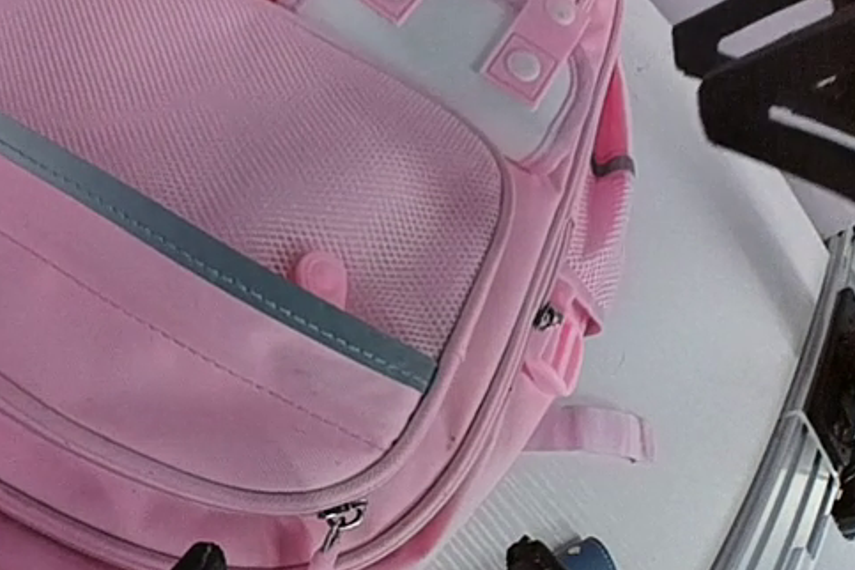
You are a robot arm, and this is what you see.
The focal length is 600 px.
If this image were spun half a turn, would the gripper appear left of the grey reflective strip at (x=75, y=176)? yes
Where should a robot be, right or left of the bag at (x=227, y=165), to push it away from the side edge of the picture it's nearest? left
